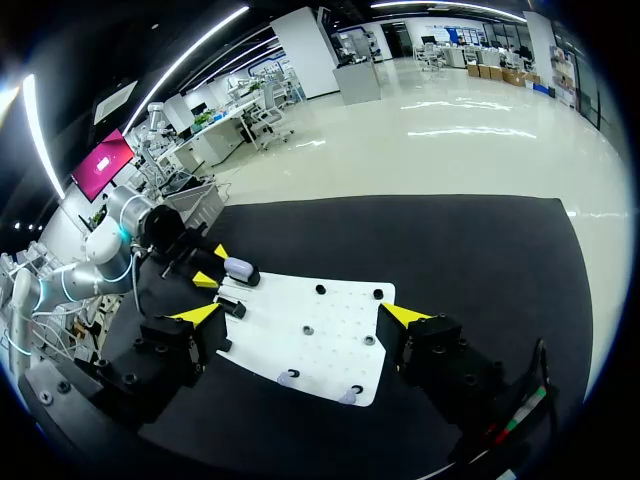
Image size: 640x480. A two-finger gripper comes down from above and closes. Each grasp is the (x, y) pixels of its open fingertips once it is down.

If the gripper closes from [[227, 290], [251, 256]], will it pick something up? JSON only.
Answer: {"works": true}

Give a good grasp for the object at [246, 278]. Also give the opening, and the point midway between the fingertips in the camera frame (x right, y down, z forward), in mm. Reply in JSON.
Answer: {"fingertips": [[224, 287], [242, 254]], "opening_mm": 70, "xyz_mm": [-130, 65, 350]}

